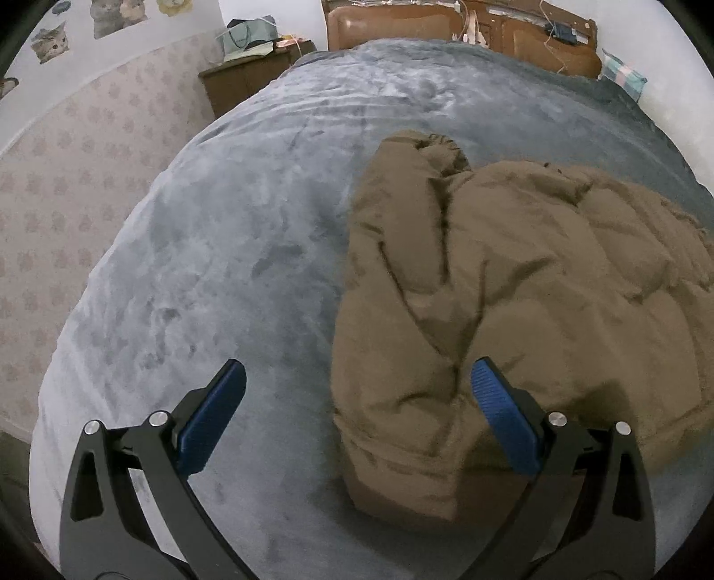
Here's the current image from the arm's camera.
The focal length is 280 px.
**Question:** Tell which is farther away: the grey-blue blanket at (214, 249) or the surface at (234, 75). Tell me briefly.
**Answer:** The surface at (234, 75), it's more distant.

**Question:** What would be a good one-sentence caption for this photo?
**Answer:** A brown padded item lies on a bed with a plush grey-blue cover, seen between the jaws of a gripper.

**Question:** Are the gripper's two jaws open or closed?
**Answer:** Open

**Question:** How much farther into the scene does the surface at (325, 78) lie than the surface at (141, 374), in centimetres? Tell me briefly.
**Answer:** 43.8 centimeters.

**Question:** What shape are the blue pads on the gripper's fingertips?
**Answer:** Long and narrow, roughly rectangular

